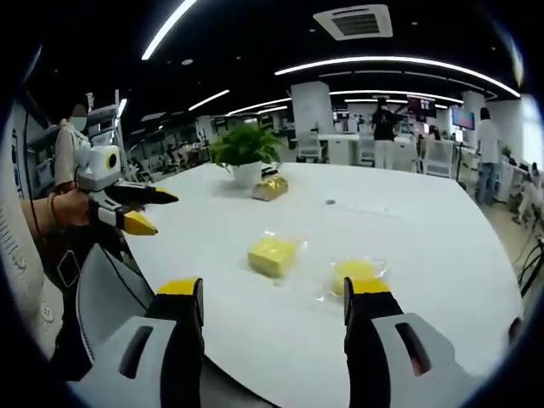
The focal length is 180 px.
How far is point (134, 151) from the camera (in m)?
4.21
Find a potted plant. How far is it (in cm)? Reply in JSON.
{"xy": [248, 146], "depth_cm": 81.5}
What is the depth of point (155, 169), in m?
4.77
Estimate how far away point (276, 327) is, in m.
0.24
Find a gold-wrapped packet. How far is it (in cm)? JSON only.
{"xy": [269, 189], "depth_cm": 72.5}
